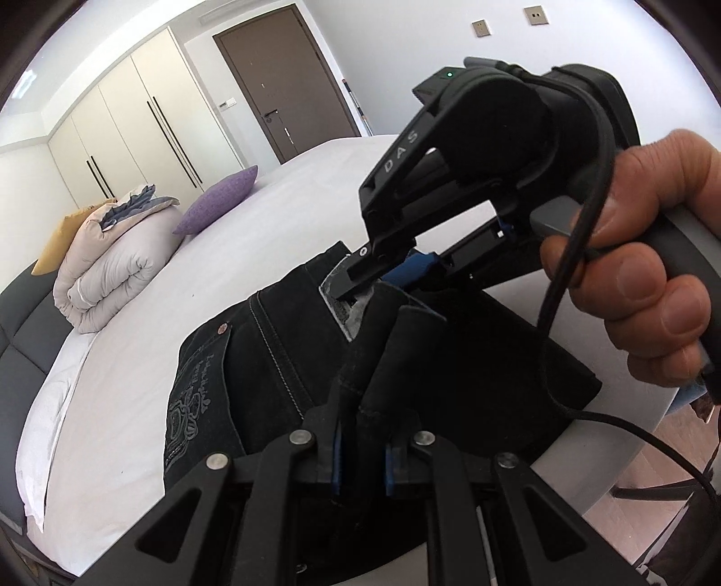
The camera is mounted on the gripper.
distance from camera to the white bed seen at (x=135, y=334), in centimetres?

approx. 50.9 centimetres

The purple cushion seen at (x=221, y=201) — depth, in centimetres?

approx. 93.2 centimetres

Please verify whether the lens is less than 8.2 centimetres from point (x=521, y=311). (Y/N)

N

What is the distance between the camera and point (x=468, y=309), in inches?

approx. 6.6 inches

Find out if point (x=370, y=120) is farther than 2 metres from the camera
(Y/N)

Y

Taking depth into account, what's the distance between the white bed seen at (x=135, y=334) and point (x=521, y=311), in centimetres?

approx. 74.6 centimetres

